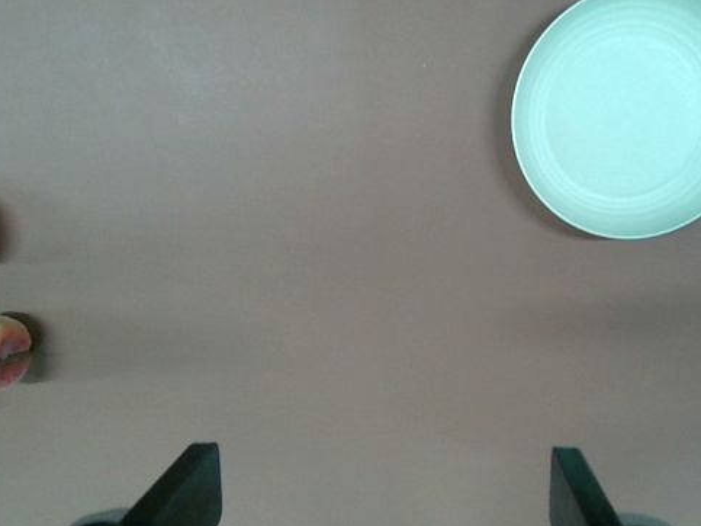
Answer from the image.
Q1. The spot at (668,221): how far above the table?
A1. 0.9 in.

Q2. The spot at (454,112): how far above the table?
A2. 0.0 in.

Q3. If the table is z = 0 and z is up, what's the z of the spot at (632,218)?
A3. 0.7 in.

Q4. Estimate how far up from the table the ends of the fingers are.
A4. 15.7 in.

